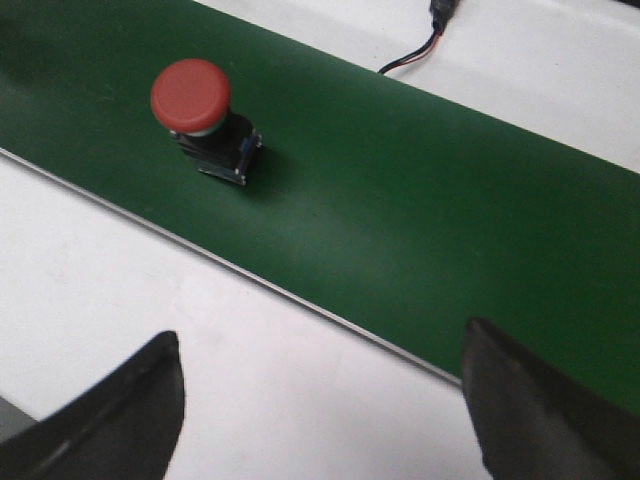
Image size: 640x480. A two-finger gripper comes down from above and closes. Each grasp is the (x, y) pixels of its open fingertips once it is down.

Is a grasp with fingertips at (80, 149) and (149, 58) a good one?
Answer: No

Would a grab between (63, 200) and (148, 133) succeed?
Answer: No

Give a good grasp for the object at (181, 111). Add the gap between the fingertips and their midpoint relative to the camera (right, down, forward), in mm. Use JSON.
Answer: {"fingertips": [[157, 153], [257, 91]], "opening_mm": 58, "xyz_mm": [-57, -53, 243]}

